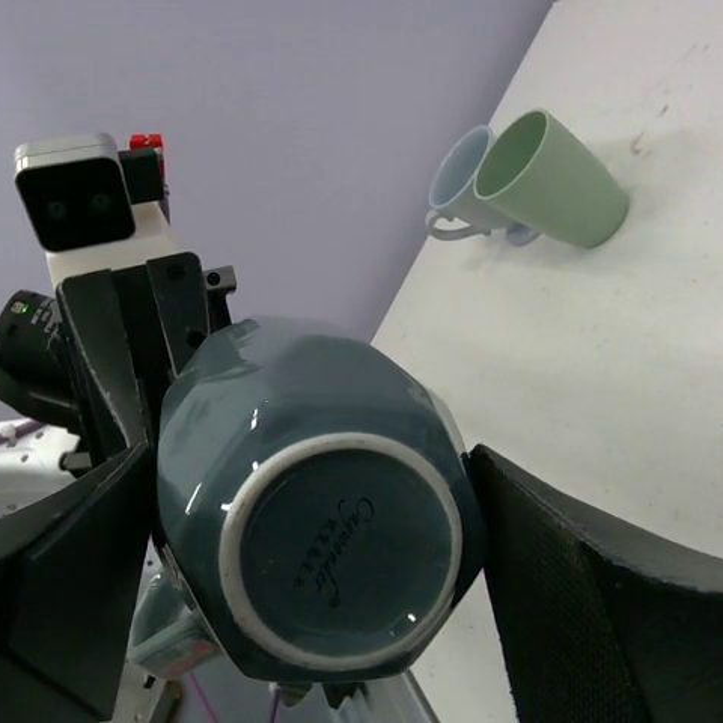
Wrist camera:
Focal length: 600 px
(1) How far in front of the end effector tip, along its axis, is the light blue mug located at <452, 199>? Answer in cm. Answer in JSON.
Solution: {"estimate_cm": 38.2}
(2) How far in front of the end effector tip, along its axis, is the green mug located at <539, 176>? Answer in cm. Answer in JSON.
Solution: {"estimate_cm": 30.3}
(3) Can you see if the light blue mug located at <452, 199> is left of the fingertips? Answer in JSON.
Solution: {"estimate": false}
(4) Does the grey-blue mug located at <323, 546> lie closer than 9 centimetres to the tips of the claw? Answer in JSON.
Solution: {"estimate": true}
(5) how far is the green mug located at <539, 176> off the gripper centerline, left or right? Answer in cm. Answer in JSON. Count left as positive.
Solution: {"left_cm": -16.4}
